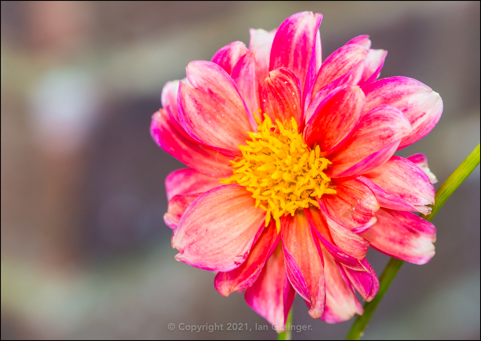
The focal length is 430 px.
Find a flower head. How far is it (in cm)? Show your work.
Location: (297, 169)
Opposite edges: (251, 31), (343, 320)
Size in pixels = √((343 - 251)² + (320 - 31)²) = 303 px
True size ≈ 7.1 cm
Depth = focal length × true size / size in pixels = 430 × 7.1 / 303 = 10.1 cm
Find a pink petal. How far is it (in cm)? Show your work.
Location: (303, 262)
Opposite edges: (290, 216), (319, 317)
Size in pixels = √((319 - 290)² + (317 - 216)²) = 105 px
True size ≈ 2.4 cm
Depth = focal length × true size / size in pixels = 430 × 2.4 / 105 = 9.8 cm
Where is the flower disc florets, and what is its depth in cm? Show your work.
Location: (280, 169)
Opposite edges: (251, 132), (307, 207)
Size in pixels = √((307 - 251)² + (207 - 132)²) = 94 px
True size ≈ 2.2 cm
Depth = focal length × true size / size in pixels = 430 × 2.2 / 94 = 10.1 cm
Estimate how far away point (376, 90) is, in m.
0.09
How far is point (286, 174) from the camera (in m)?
0.10
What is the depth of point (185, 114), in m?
0.10
